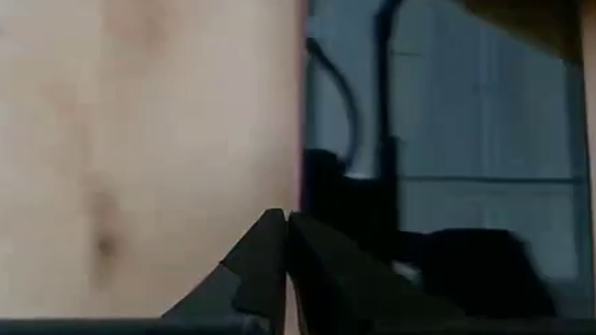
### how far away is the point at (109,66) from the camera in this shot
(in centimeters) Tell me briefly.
The point at (109,66) sits 11.7 centimeters from the camera.

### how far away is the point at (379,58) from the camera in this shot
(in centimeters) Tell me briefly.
The point at (379,58) sits 12.4 centimeters from the camera.

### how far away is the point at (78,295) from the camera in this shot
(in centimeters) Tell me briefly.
The point at (78,295) sits 11.1 centimeters from the camera.

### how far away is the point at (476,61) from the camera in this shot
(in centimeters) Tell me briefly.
The point at (476,61) sits 12.7 centimeters from the camera.

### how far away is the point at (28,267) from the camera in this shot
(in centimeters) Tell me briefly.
The point at (28,267) sits 11.1 centimeters from the camera.

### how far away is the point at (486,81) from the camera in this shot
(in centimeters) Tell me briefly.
The point at (486,81) sits 12.7 centimeters from the camera.

